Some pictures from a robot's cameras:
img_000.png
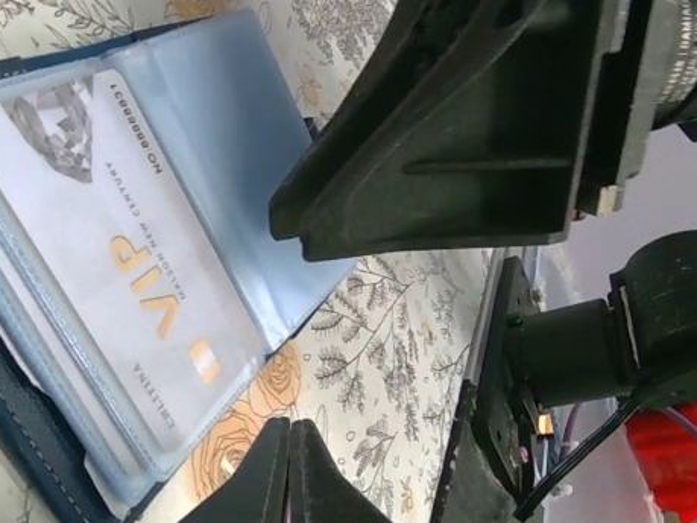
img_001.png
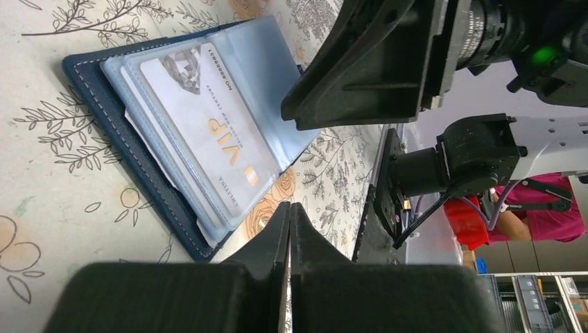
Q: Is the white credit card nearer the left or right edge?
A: left
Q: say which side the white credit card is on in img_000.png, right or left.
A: left
